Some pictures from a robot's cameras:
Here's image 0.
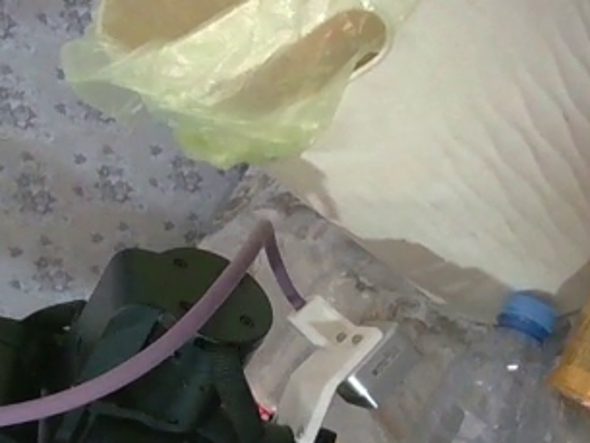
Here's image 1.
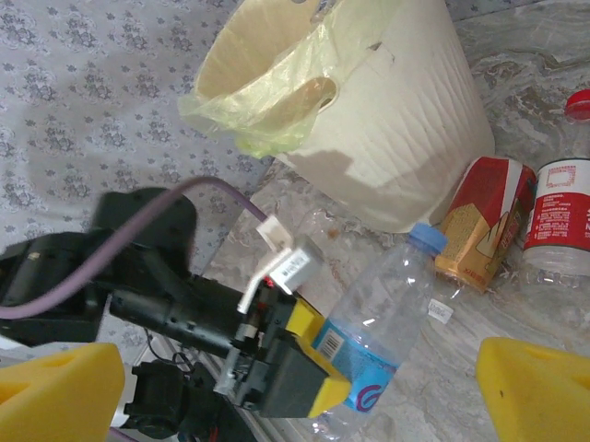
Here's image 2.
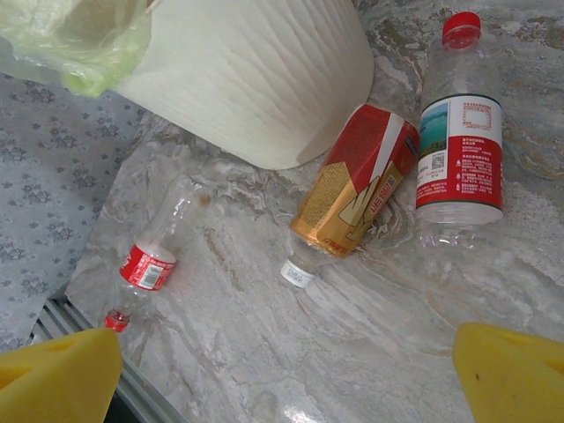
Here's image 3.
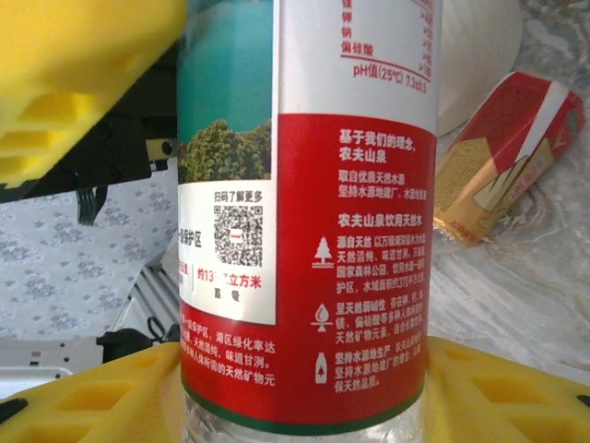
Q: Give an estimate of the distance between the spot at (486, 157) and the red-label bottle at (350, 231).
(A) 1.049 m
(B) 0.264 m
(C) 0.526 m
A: (B)
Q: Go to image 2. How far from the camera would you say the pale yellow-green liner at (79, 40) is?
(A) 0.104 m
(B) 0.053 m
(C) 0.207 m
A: (C)
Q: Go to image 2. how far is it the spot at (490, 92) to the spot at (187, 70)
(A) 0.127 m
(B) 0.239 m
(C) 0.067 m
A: (B)
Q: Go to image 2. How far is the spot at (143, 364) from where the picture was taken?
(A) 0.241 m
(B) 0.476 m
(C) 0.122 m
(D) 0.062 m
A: (B)
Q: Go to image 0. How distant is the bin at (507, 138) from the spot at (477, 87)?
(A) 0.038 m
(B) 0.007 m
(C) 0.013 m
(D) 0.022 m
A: (A)
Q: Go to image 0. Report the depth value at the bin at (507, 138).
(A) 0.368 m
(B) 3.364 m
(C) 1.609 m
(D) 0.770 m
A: (A)
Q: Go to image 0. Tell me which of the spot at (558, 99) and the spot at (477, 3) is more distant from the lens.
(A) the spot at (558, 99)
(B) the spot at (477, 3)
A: (A)
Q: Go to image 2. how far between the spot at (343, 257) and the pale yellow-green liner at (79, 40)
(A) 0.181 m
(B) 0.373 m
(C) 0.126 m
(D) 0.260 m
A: (D)
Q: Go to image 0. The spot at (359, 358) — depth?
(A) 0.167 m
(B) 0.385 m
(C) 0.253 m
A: (B)
